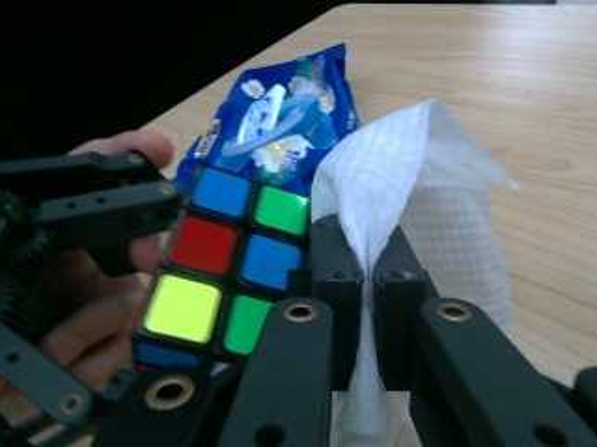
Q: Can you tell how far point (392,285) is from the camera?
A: 74 millimetres.
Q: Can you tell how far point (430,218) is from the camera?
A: 114 millimetres.
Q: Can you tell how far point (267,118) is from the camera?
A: 324 millimetres.
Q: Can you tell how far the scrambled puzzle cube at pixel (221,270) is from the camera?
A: 99 millimetres.
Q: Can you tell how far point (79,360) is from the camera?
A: 181 millimetres.
